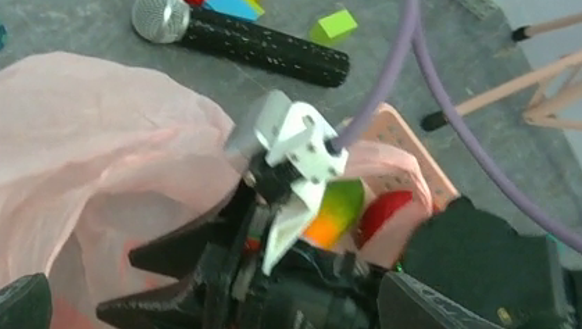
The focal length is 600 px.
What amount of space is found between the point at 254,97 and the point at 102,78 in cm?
21.0

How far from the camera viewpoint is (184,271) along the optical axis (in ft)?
1.250

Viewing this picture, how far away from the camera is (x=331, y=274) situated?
1.035ft

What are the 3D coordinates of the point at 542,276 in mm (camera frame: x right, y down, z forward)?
(100, 46, 251)

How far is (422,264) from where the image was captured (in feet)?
0.820

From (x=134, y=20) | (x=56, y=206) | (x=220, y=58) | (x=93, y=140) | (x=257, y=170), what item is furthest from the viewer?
(x=220, y=58)

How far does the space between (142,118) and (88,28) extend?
7.30 inches

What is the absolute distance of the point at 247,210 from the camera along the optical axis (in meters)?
0.343

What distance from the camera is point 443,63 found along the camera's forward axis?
2.624ft

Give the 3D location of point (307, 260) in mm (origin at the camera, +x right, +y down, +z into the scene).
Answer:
(8, 50, 315)

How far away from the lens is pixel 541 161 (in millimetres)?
812

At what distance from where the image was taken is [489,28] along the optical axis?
0.884 m

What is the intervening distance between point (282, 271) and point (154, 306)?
74 millimetres

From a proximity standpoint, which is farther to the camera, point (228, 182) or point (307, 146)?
point (228, 182)

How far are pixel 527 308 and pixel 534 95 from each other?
1.987ft

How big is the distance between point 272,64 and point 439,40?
0.936 feet

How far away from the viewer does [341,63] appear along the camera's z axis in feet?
2.138

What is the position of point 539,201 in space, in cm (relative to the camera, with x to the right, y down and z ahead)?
(30.3, 4.8, 77.5)

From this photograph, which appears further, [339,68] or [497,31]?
[497,31]

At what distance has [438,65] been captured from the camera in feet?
2.596

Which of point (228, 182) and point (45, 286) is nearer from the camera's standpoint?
point (45, 286)

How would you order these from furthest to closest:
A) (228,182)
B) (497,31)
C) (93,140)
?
(497,31) → (228,182) → (93,140)

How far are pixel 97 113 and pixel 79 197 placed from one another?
0.111m
